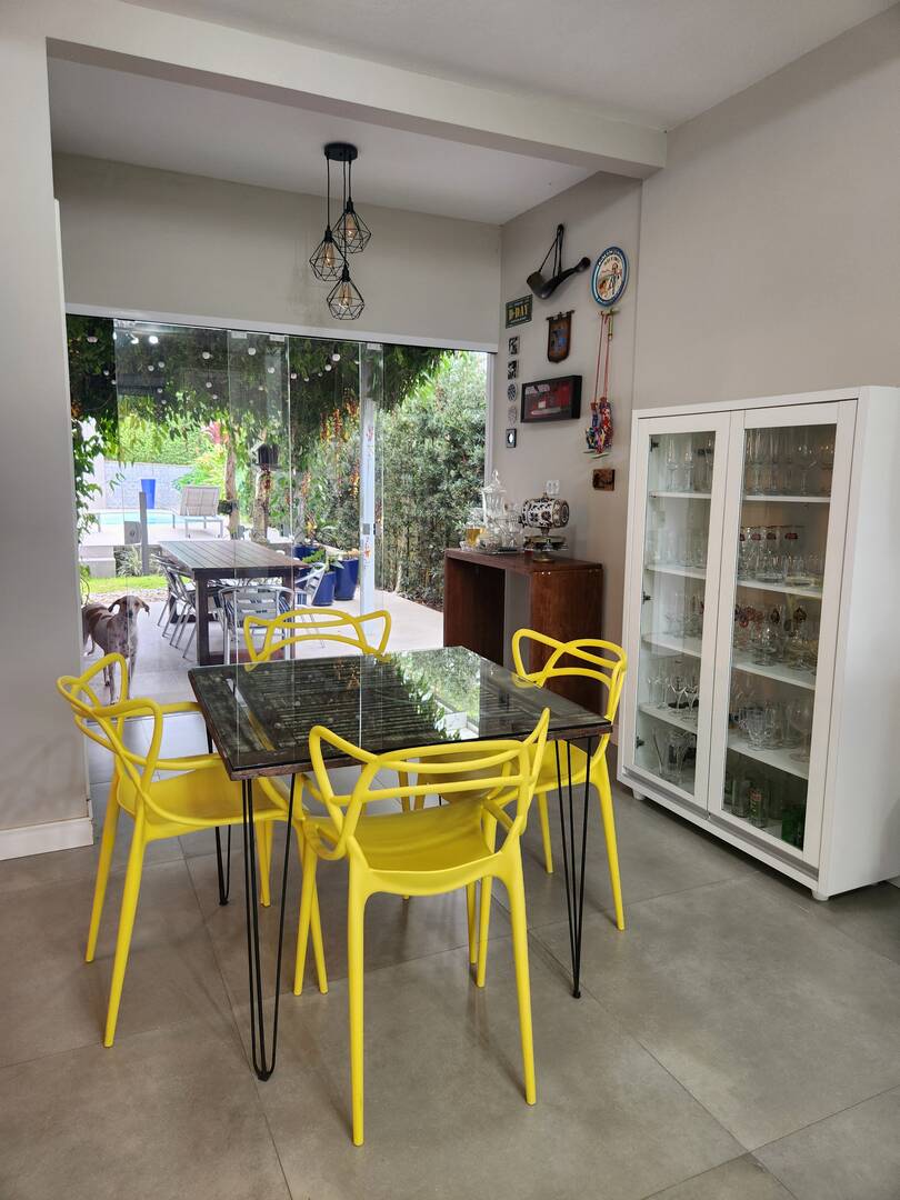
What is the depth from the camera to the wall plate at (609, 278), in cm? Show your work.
Opposite edges: (613, 245), (606, 310)
Actual size parallel to the image plane ≈ 32.6 cm
Apparent size = √((613 − 606)² + (310 − 245)²) = 65 px
Focal length ≈ 800 px
Distance from the camera = focal length × actual size ÷ apparent size = 800 × 32.6 ÷ 65 = 401.2 cm
